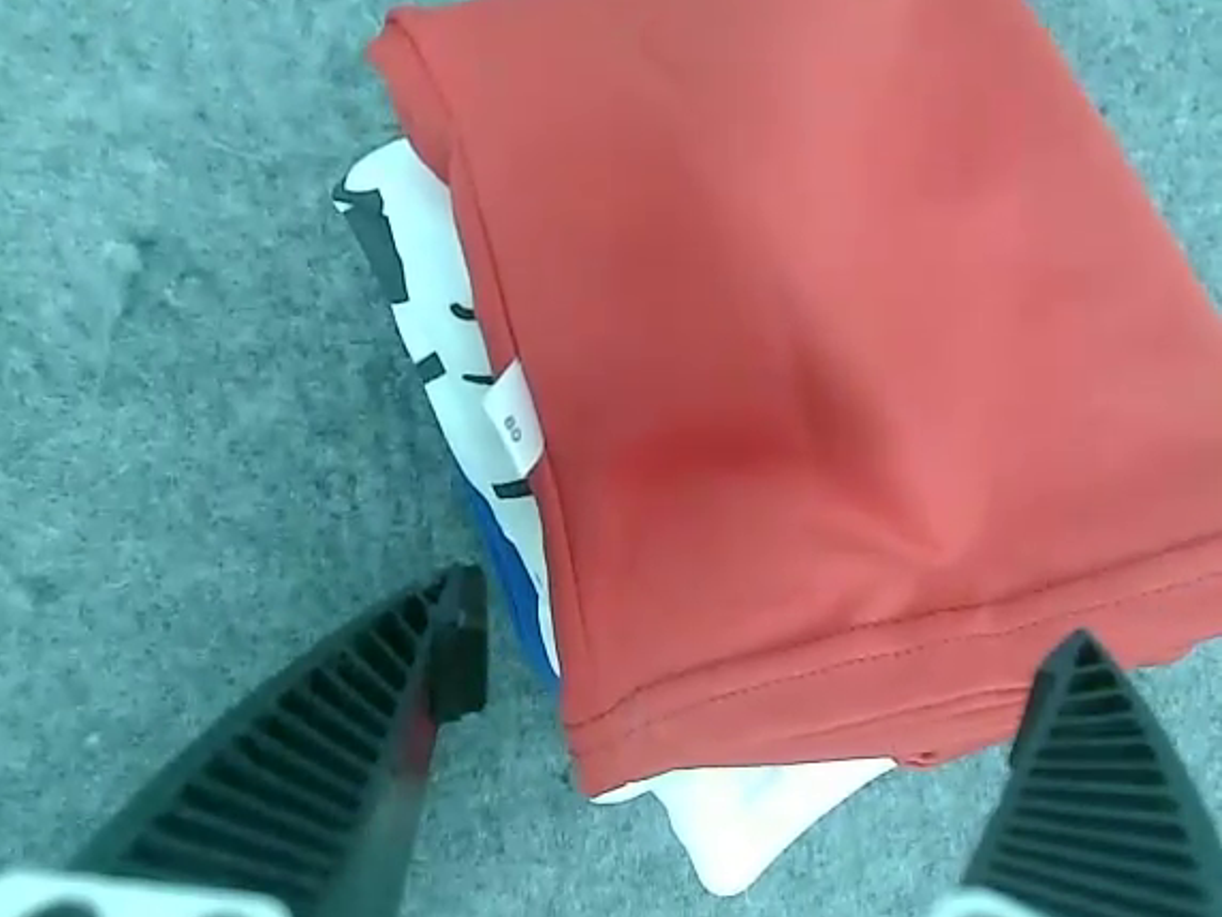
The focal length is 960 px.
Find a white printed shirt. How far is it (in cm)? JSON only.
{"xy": [428, 278], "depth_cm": 19.2}
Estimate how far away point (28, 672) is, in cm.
21.8
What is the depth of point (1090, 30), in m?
0.304
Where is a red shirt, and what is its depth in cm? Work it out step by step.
Pixel: (817, 334)
Endpoints: (543, 421), (1171, 242)
Size in pixels = √((1171 - 543)² + (421 - 242)²) = 653 px
Actual size ≈ 13.3 cm
Distance from the camera = focal length · actual size / size in pixels = 960 · 13.3 / 653 = 19.6 cm
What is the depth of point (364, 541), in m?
0.239
